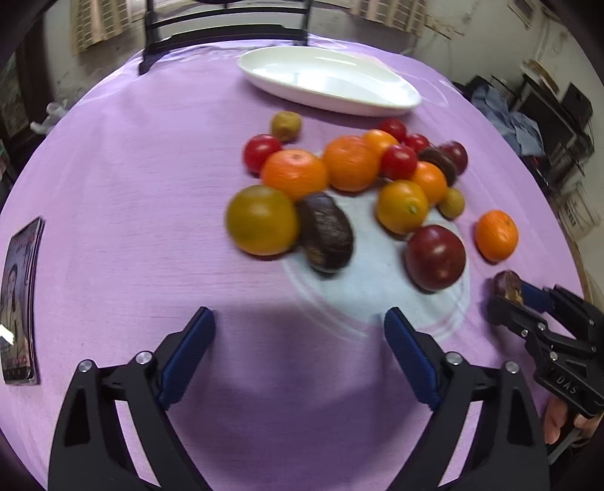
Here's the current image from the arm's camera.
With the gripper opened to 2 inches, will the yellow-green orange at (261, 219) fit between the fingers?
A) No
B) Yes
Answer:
B)
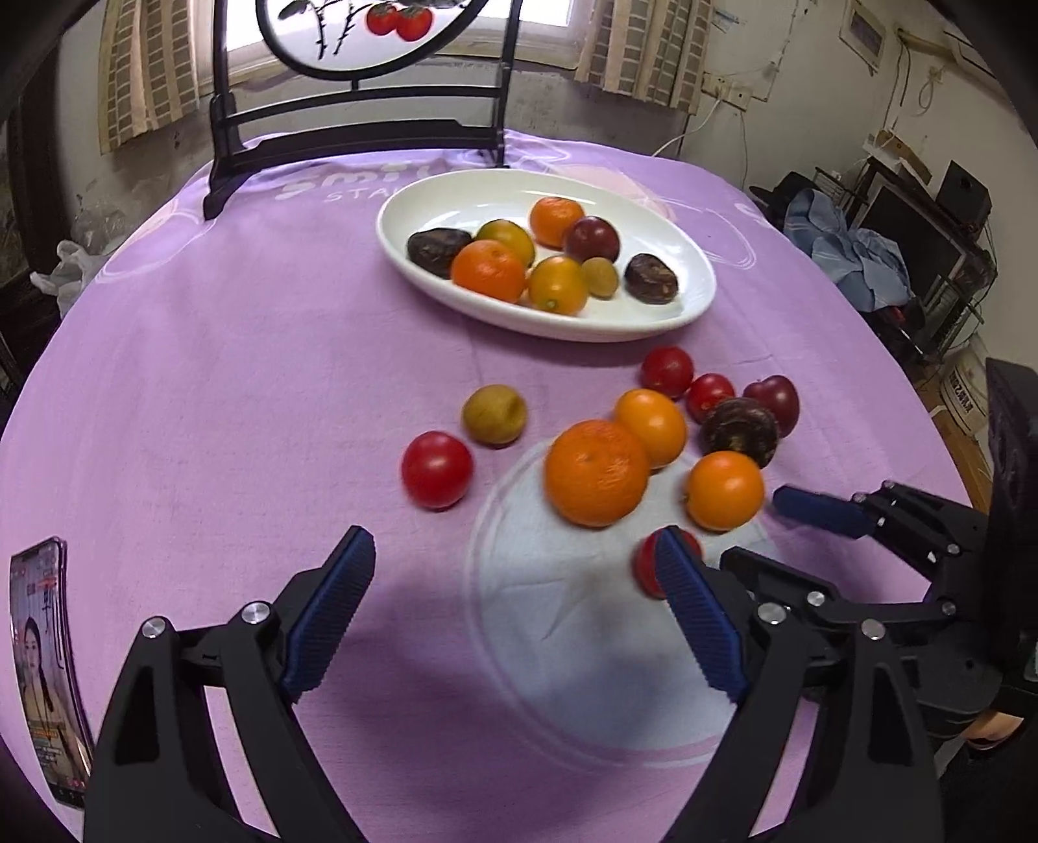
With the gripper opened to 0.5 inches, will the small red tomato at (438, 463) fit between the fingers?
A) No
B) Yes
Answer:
A)
